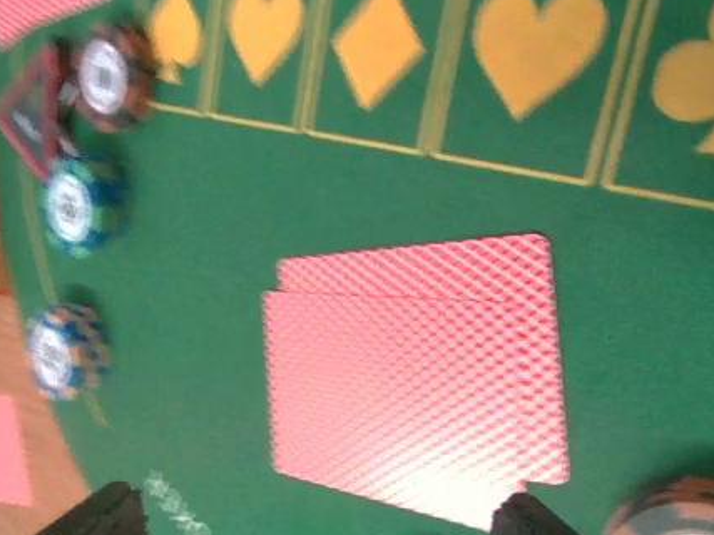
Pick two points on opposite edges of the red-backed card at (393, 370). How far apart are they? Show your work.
Physical size: about 6.3 cm
Opposite edges: (388, 503), (397, 297)
Apparent size = sqrt((397 - 388)^2 + (503 - 297)^2) = 206 px
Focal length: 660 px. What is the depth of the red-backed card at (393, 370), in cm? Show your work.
Depth = focal length * physical size / apparent size = 660 * 6.3 / 206 = 20.2 cm
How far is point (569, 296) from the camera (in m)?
0.157
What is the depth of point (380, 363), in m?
0.195
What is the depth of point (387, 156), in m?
0.185
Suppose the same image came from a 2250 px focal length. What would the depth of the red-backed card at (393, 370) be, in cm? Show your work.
Depth = focal length * physical size / apparent size = 2250 * 6.3 / 206 = 68.8 cm
